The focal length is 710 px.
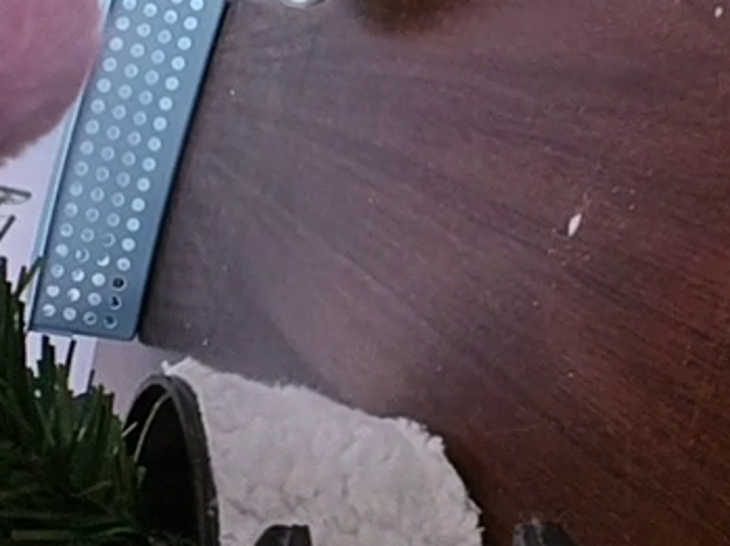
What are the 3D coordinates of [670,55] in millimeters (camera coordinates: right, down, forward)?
(61, -42, 127)

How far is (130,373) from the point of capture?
513mm

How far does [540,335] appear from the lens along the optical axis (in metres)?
0.149

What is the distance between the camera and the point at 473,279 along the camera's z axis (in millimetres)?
174

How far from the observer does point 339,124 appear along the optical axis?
0.861 feet

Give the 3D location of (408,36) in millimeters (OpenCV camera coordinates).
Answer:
(14, -79, 227)

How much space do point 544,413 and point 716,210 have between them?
0.055 m

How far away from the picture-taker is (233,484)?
0.419ft

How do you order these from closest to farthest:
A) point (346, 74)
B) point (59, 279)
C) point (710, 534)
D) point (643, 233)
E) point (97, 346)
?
point (710, 534)
point (643, 233)
point (346, 74)
point (59, 279)
point (97, 346)

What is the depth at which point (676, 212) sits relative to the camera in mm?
122

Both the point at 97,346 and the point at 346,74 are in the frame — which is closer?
the point at 346,74

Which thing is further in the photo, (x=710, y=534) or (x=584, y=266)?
(x=584, y=266)

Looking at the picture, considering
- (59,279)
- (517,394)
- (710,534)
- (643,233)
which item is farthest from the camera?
(59,279)

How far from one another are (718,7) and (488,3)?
0.082 meters

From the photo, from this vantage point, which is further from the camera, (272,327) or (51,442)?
(272,327)

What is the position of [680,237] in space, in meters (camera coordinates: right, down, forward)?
(0.057, -0.005, 0.120)

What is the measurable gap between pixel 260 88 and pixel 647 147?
0.876 feet

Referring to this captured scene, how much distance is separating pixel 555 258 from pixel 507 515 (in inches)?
2.25

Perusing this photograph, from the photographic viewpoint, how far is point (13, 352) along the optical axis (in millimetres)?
134

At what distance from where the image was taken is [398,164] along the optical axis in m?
0.218

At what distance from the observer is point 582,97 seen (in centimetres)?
14.9

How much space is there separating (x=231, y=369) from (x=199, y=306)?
74mm

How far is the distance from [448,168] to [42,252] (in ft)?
1.223
